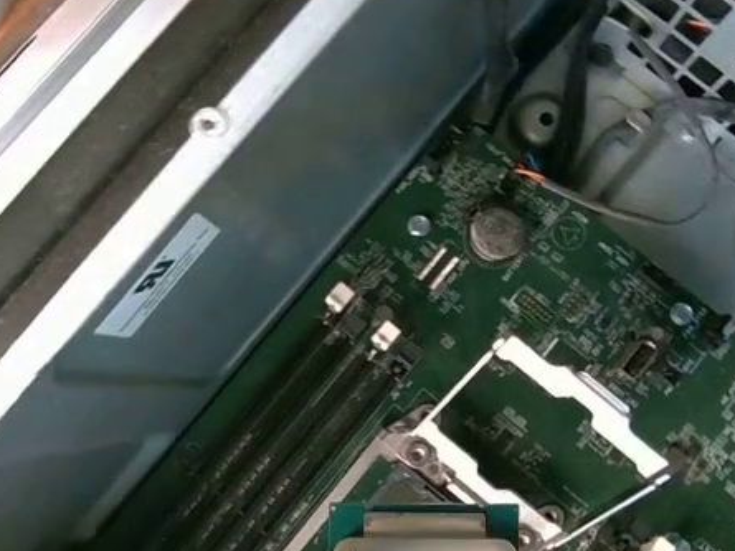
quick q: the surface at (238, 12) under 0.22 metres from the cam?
Yep.
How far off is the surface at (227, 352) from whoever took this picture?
About 0.219 metres.
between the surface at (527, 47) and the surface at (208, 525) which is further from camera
The surface at (527, 47).
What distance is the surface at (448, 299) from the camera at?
About 0.240 metres.
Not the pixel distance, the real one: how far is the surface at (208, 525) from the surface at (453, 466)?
About 0.089 metres.
